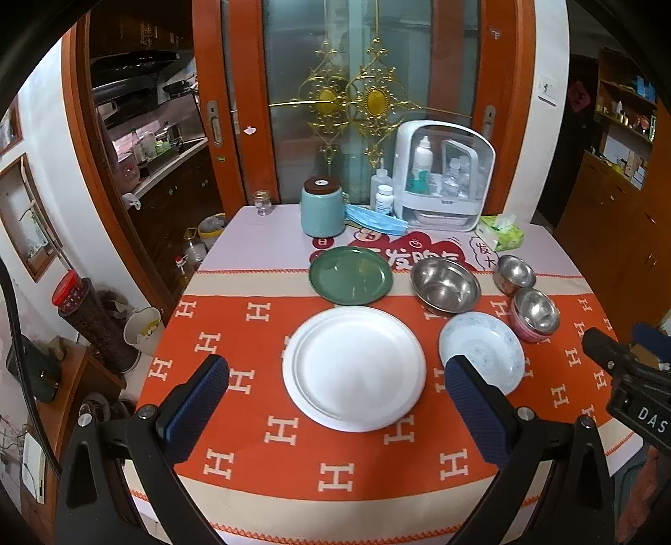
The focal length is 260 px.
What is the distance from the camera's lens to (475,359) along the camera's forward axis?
0.397 m

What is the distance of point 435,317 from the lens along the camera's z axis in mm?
475

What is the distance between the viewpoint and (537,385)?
348 mm

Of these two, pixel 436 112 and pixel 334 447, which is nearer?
pixel 334 447

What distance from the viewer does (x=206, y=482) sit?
259mm

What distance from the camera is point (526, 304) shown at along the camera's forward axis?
0.425 metres

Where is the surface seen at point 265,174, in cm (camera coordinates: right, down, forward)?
(-21.3, -34.2, 73.5)

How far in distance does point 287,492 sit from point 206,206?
78.16 inches

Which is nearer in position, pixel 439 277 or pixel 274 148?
pixel 439 277

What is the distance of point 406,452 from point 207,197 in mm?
2077

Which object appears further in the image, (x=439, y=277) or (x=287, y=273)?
(x=287, y=273)

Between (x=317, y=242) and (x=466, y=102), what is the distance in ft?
2.042

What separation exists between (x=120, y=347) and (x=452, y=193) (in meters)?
1.625

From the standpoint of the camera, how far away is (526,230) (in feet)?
2.355

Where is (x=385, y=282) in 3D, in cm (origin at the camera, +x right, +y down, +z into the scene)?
(10.6, -0.3, 52.2)

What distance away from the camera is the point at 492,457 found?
61 mm

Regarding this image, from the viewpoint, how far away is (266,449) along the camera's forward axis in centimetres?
30.9

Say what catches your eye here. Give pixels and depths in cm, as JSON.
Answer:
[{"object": "green plate", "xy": [350, 275], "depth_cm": 55.7}, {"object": "orange tablecloth", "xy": [260, 457], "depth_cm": 29.9}, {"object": "large steel bowl", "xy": [444, 289], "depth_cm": 52.4}, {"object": "white plate", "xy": [355, 369], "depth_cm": 40.0}]
